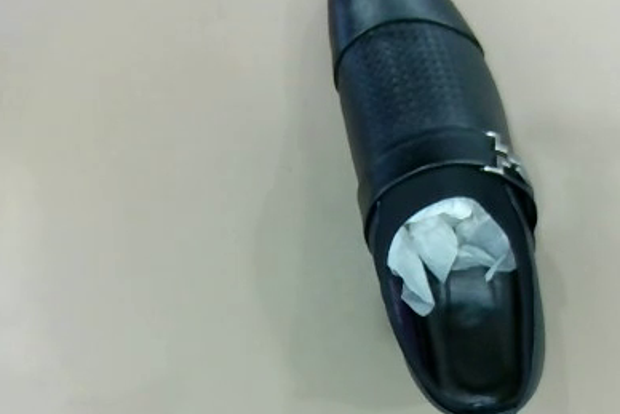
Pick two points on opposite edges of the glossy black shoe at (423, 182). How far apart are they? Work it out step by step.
Actual size ≈ 7.7 cm
Edge pixels: (359, 195), (519, 163)
Size in pixels = √((519 - 359)² + (195 - 163)²) = 163 px
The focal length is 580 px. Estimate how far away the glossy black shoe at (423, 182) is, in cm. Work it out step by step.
Distance = focal length × actual size / size in pixels = 580 × 7.7 / 163 = 27.4 cm
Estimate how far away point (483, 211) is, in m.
0.246
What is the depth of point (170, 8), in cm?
34.8
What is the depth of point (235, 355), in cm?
37.4
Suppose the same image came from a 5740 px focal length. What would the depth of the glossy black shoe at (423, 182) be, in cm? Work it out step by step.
Distance = focal length × actual size / size in pixels = 5740 × 7.7 / 163 = 271.2 cm
